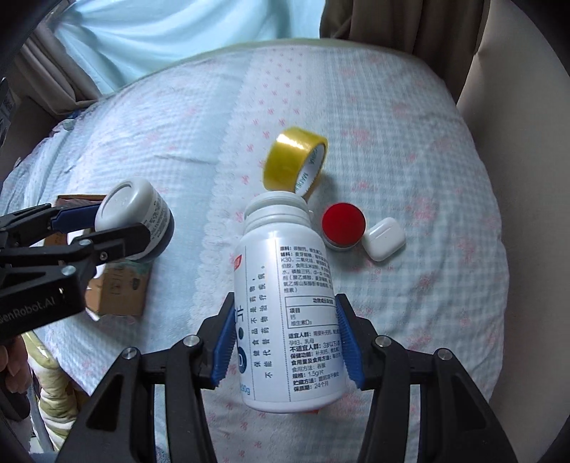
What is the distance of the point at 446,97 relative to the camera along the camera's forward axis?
0.326m

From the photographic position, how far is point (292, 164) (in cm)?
22.4

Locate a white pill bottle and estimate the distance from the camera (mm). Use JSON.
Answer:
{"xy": [285, 302], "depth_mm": 74}

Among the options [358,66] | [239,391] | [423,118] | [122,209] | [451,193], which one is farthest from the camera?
[358,66]

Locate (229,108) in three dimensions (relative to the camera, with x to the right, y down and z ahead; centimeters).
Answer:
(-11.2, -26.9, 36.4)

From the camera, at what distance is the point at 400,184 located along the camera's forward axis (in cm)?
28.1

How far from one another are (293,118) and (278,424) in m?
0.474

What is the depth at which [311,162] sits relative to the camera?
29.4 cm

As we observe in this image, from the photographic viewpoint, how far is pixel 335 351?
0.076 metres

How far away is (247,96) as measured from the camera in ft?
1.206

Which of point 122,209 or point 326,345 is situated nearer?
point 326,345

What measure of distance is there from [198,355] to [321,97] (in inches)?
17.07

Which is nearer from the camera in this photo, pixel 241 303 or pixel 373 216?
pixel 241 303

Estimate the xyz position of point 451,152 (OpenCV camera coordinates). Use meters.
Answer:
(0.301, -0.166, 0.284)

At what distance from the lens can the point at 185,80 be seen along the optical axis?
0.425 meters

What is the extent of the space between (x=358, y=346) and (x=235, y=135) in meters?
0.371

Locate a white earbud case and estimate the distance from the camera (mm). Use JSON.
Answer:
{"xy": [384, 238], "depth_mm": 254}

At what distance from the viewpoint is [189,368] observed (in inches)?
2.33

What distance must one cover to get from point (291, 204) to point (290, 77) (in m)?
0.431
